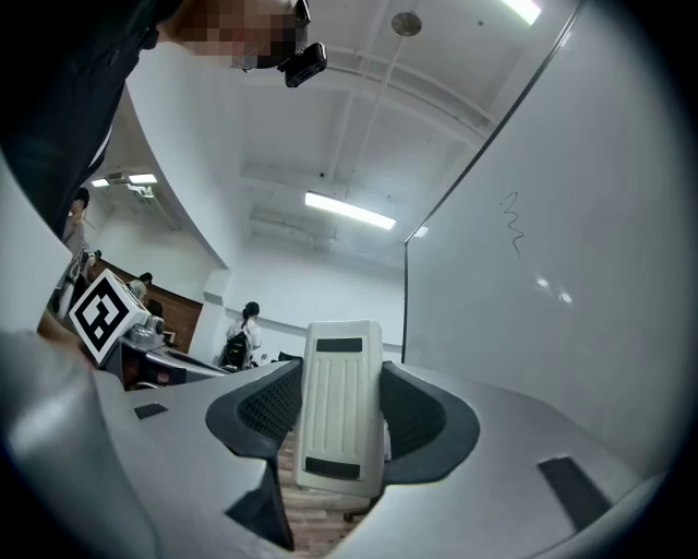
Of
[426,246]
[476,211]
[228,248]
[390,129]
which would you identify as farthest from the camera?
[228,248]

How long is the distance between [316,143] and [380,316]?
2.936m

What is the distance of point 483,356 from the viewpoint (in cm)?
25.3

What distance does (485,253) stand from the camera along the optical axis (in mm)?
311

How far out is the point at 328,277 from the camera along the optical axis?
9.902 feet

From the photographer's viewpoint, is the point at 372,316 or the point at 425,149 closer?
the point at 425,149

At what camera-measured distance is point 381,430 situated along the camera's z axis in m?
0.073

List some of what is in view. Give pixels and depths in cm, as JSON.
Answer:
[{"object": "eraser", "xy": [340, 415], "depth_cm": 8.1}]

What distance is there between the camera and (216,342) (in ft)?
7.447

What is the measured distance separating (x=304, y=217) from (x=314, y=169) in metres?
0.882

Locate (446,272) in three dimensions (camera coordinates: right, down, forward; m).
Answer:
(0.288, -0.020, 0.443)

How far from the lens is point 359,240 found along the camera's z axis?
3085 millimetres

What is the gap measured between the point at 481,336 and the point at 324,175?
8.516ft

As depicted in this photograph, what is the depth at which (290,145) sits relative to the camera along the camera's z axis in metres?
1.799

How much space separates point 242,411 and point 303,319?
2780mm

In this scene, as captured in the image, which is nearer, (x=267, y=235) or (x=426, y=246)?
(x=426, y=246)

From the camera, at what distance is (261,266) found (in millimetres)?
2795

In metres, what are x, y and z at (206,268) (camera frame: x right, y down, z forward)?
(-2.775, -0.218, 2.620)
